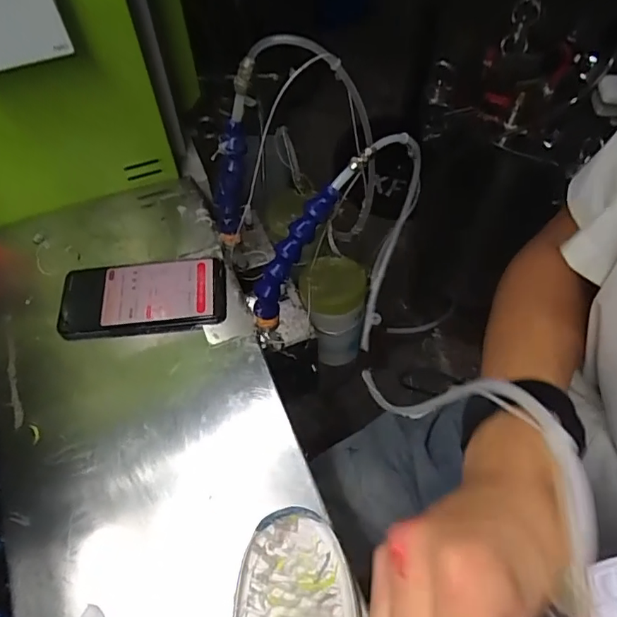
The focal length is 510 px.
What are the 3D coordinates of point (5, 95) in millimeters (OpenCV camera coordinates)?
(-271, -190, 451)

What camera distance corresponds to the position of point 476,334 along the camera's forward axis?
3.950ft

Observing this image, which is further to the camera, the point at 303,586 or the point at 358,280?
the point at 358,280

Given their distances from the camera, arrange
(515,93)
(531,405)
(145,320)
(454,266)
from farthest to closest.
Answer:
1. (454,266)
2. (515,93)
3. (145,320)
4. (531,405)

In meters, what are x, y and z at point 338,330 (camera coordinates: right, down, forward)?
(0.035, 0.026, 0.582)

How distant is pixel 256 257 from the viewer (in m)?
0.61

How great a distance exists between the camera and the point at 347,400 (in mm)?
1114

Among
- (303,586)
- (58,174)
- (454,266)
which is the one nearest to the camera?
(303,586)

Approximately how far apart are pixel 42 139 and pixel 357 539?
51.7 centimetres

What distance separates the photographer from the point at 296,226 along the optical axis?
436 mm

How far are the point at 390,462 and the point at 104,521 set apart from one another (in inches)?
11.70

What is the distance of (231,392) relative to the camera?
45.9 centimetres

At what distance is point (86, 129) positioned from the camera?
1.657 ft

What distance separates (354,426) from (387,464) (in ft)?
1.61

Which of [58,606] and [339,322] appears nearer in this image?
[58,606]

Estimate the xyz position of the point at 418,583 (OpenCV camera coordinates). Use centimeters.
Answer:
(4.0, 9.9, 18.2)

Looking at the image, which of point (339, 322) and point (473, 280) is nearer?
point (339, 322)

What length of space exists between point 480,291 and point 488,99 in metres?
0.43

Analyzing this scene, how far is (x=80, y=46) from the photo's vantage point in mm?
436

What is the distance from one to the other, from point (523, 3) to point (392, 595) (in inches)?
39.73

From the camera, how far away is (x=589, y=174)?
0.35m

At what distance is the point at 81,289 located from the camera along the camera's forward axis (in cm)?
50.7

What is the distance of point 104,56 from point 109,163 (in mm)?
123
